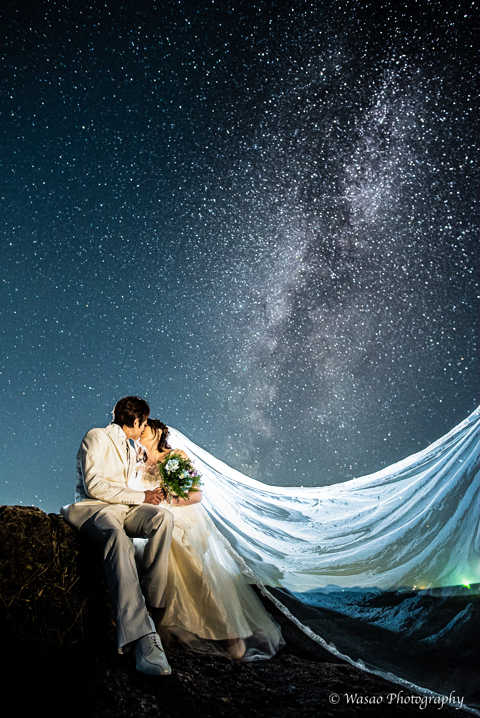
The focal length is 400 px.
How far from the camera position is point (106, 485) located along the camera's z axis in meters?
3.16

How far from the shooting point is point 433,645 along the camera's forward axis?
309cm

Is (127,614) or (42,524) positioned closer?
(127,614)

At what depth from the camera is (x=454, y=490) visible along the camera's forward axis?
4141 millimetres

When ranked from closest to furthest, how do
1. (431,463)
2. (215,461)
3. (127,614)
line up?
(127,614) → (431,463) → (215,461)

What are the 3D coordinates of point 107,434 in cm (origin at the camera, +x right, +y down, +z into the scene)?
(-116, 66, 349)

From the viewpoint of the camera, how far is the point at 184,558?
3.46 meters

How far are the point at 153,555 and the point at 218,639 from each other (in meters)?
0.93

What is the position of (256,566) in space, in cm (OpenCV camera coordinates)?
(17, 213, 407)

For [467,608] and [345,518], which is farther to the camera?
[345,518]

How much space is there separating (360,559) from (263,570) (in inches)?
40.3

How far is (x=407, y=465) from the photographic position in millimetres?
4887

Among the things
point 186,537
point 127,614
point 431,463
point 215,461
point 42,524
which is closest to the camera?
point 127,614

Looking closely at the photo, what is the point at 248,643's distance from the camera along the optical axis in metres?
3.28

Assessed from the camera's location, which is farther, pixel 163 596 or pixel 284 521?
pixel 284 521

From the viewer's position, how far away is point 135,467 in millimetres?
3727

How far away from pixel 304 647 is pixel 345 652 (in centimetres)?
35

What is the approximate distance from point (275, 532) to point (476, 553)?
2.08 meters

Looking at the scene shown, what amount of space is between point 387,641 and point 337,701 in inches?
39.7

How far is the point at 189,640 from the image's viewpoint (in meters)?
3.10

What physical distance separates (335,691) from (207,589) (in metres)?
1.19

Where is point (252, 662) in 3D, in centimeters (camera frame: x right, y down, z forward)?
(9, 239, 311)

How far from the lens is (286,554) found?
4422 millimetres
